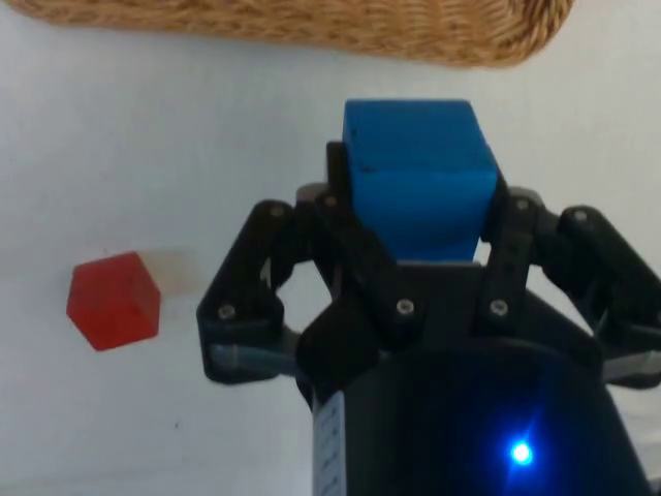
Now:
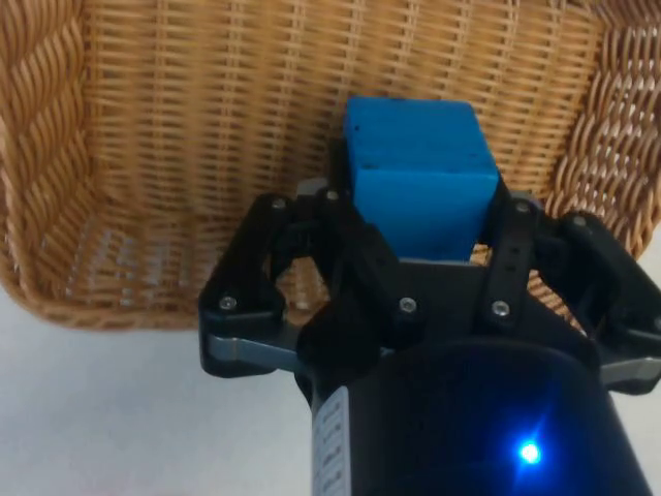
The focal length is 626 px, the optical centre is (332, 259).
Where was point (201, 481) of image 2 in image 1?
[196, 237]
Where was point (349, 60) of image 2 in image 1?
out of view
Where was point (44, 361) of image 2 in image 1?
[39, 98]
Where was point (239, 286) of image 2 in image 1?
moved
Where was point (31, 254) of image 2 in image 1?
out of view
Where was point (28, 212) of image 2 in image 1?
out of view
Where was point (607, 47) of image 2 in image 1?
out of view
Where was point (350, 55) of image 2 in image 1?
out of view
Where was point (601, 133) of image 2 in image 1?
out of view
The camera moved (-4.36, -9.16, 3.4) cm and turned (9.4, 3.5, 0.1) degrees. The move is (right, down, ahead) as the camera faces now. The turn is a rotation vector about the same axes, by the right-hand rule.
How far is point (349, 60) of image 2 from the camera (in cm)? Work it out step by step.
Match in image 1: out of view, so can't triangulate
Depth ≈ 28.3 cm
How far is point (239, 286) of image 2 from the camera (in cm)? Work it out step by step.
Match in image 1: it moved, so can't triangulate
Depth ≈ 15.7 cm
